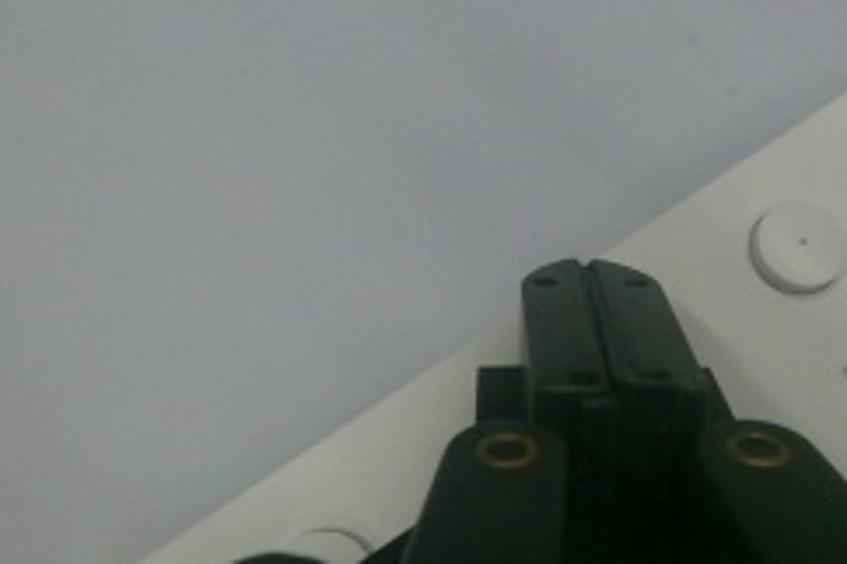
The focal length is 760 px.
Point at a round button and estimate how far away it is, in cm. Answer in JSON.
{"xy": [796, 243], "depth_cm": 11.5}
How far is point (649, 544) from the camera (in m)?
0.073
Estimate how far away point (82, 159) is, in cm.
15.3
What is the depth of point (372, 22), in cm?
16.6
